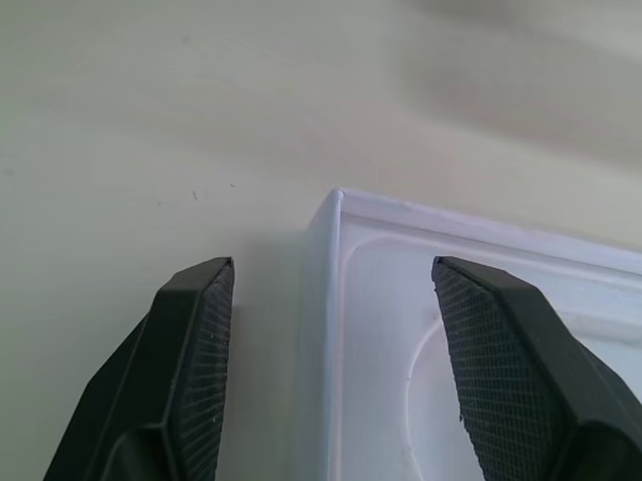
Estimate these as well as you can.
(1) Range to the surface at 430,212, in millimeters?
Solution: 135 mm
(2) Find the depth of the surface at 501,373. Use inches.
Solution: 2.9 in
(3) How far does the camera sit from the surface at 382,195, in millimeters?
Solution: 130 mm
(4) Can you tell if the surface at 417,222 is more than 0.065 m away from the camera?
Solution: yes
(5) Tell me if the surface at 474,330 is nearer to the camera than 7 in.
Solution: yes
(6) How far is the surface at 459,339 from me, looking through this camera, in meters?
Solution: 0.090 m
